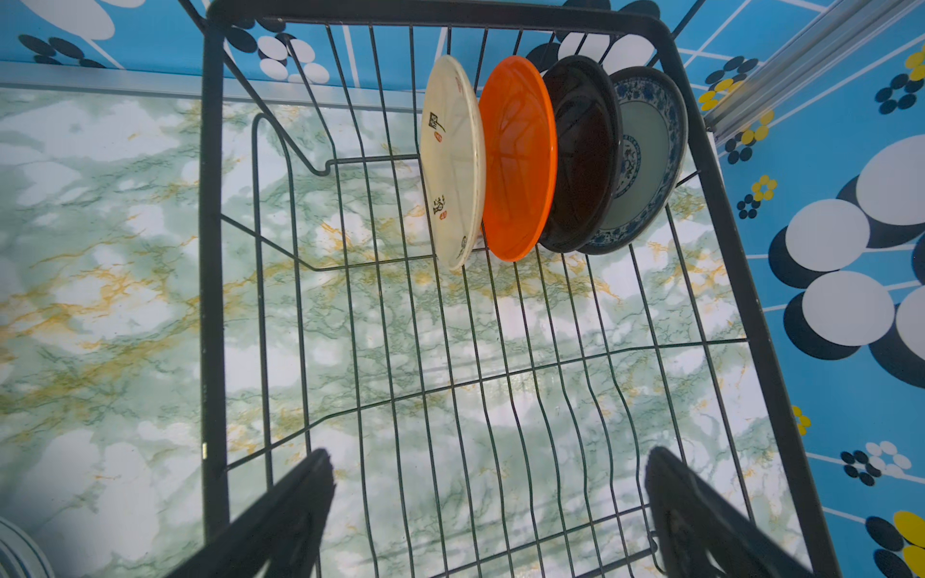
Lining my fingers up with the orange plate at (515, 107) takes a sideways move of 2.5 cm to the right.
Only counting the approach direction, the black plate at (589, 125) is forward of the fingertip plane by 22.1 cm.
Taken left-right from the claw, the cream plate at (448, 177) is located 3.2 cm to the left.
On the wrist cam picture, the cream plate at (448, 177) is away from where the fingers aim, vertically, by 3.7 cm up.
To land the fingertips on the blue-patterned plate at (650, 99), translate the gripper 13.4 cm to the right, 9.5 cm up and 23.4 cm forward.
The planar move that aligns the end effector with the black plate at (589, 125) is 8.4 cm to the right and 7.8 cm up.
